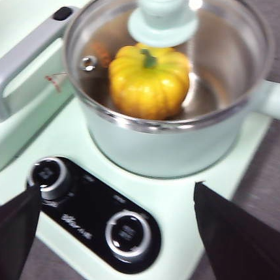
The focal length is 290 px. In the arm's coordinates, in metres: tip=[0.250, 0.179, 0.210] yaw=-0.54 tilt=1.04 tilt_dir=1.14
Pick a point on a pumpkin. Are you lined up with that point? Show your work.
Pumpkin: pixel (148, 83)
Where the gripper would land if lowered straight down: (145, 264)
Offset right in the image ≈ 0.017 m
Offset up in the image ≈ 0.136 m
Image right, in the arm's axes = (cos(yaw), sin(yaw)) = (cos(-0.54), sin(-0.54)) = (0.858, -0.514)
Image up, in the arm's axes = (-sin(yaw), cos(yaw)) = (0.514, 0.858)
Move = offset right × image right + offset up × image up = 0.017 × (0.858, -0.514) + 0.136 × (0.514, 0.858) = (0.084, 0.108) m
Target = tip + move = (0.250, 0.179) + (0.084, 0.108) = (0.334, 0.287) m
Length of the move = √(0.084² + 0.108²) = 0.137 m
Lined up (within 0.02 m)? 0.137 ≥ 0.02, so no
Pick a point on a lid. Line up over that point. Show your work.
Lid: pixel (163, 16)
Where the gripper would land if lowered straight down: (145, 264)
Offset right in the image ≈ 0.031 m
Offset up in the image ≈ 0.128 m
Image right, in the arm's axes = (cos(yaw), sin(yaw)) = (cos(-0.54), sin(-0.54)) = (0.858, -0.514)
Image up, in the arm's axes = (-sin(yaw), cos(yaw)) = (0.514, 0.858)
Move = offset right × image right + offset up × image up = 0.031 × (0.858, -0.514) + 0.128 × (0.514, 0.858) = (0.092, 0.094) m
Target = tip + move = (0.250, 0.179) + (0.092, 0.094) = (0.342, 0.273) m
Length of the move = √(0.092² + 0.094²) = 0.132 m
Lined up before moving (within 0.02 m)? 0.132 ≥ 0.02, so no
